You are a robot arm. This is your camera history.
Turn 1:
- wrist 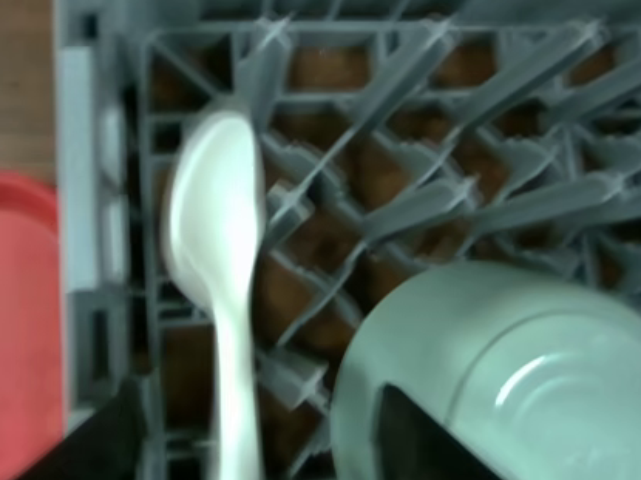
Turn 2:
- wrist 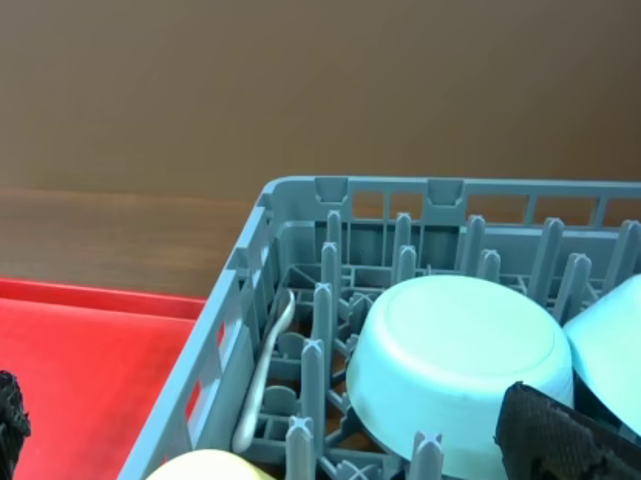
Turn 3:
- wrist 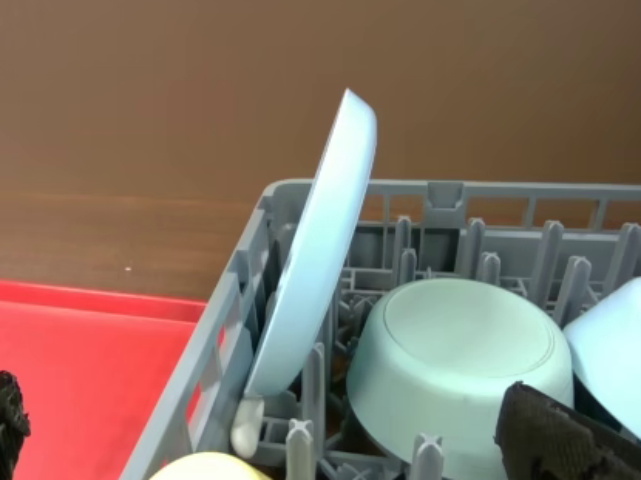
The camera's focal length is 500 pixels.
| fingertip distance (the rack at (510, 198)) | 15.0 inches |
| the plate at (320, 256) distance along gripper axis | 4.3 inches |
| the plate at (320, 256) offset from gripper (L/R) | 0.9 inches right |
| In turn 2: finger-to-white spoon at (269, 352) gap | 10.3 inches |
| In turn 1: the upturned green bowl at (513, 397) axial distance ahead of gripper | 1.4 inches |
